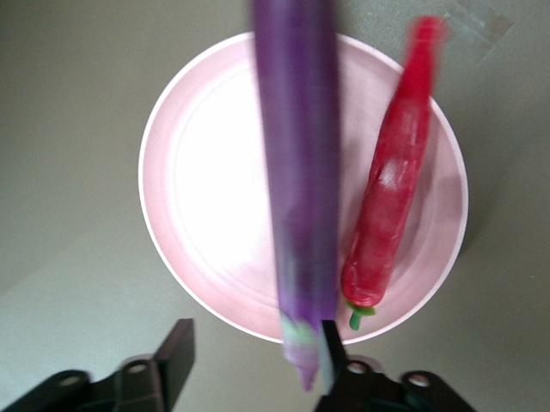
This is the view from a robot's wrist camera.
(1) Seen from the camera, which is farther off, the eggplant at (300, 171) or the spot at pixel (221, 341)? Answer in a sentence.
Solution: Checking the eggplant at (300, 171) against the spot at pixel (221, 341), the farther from the camera turns out to be the spot at pixel (221, 341).
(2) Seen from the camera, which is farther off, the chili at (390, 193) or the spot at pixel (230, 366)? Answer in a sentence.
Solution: Checking the chili at (390, 193) against the spot at pixel (230, 366), the farther from the camera turns out to be the spot at pixel (230, 366).
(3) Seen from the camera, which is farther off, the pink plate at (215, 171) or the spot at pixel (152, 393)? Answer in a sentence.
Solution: Checking the pink plate at (215, 171) against the spot at pixel (152, 393), the farther from the camera turns out to be the pink plate at (215, 171).
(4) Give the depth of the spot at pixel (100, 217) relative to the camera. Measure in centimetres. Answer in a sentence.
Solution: Along the camera's viewing axis, the spot at pixel (100, 217) is 27.1 cm out.
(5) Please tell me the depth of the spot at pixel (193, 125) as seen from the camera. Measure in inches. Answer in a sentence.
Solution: Relative to the camera, the spot at pixel (193, 125) sits at a depth of 8.3 in.
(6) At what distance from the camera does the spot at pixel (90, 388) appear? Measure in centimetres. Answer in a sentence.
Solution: The z-distance from the camera to the spot at pixel (90, 388) is 10.6 cm.
